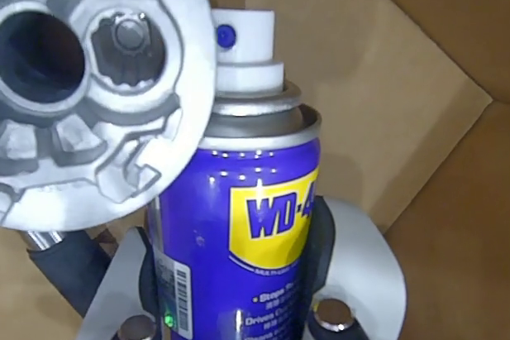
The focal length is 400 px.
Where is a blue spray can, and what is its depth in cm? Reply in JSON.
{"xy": [225, 204], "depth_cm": 9.2}
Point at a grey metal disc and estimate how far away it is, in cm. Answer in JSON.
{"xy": [11, 55], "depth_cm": 6.5}
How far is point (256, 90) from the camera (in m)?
0.091
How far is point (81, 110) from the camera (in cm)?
6.7
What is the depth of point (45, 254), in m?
0.123
